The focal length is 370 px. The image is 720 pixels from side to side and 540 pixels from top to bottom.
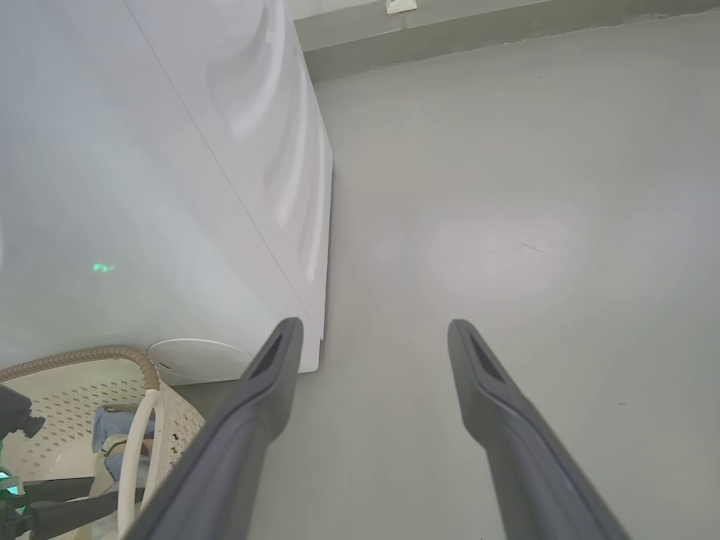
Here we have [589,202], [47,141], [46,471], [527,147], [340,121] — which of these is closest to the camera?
[47,141]

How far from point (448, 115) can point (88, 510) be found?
0.82 m

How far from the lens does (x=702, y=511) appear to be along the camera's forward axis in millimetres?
288

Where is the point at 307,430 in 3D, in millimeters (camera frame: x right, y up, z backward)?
(-62, -186, -412)

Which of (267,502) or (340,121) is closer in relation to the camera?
(267,502)

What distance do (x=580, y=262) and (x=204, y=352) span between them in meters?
0.48

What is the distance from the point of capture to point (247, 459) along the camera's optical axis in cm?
6.5

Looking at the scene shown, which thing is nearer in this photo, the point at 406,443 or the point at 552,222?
the point at 406,443

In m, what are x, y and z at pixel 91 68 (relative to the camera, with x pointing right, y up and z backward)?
(-0.124, 0.093, -0.173)

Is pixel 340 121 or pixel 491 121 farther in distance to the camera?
pixel 340 121

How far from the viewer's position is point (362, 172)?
70.5 centimetres

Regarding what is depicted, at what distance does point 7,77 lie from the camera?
17.0 cm

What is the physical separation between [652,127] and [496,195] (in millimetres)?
306

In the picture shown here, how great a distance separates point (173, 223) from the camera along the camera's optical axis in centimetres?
24.3

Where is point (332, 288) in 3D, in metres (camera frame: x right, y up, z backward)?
(-0.041, -0.028, -0.542)

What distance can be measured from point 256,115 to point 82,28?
0.653 feet

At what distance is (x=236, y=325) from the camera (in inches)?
13.49

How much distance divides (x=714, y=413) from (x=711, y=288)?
0.534 feet

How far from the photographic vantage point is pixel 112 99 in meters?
0.18

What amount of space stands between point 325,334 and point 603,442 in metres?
0.33

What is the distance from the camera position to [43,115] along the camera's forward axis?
185 millimetres

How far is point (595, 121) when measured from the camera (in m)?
0.66

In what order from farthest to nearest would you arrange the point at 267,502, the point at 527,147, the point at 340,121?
the point at 340,121 > the point at 527,147 > the point at 267,502
